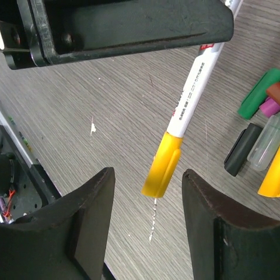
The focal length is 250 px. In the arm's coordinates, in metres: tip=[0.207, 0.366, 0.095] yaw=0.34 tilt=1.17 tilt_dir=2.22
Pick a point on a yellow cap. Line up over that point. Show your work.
Yellow cap: at (162, 165)
Where the gripper would land: (202, 179)
Gap right in the image ≈ 0.015 m (measured in the arm's xy plane; from this camera angle, the point appears left of the landing spot)
Gap up in the image ≈ 0.003 m
Image right, in the arm's axes = (cos(yaw), sin(yaw)) = (cos(0.34), sin(0.34)) = (0.943, 0.333)
Image up, in the arm's axes = (-sin(yaw), cos(yaw)) = (-0.333, 0.943)
Move = gap right · image right + gap up · image up = 0.015 · (0.943, 0.333) + 0.003 · (-0.333, 0.943) = (0.013, 0.008) m
Goal = tip + move = (0.207, 0.366) + (0.013, 0.008) = (0.220, 0.374) m
Length of the move = √(0.013² + 0.008²) = 0.015 m
Already lined up (within 0.02 m)? 0.015 < 0.02, so yes
